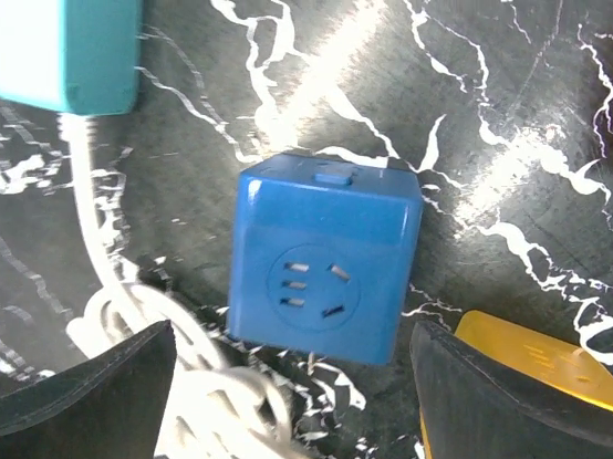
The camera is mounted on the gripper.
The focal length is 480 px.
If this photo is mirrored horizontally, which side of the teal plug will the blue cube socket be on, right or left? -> left
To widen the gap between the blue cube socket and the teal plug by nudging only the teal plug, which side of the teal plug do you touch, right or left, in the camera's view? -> right
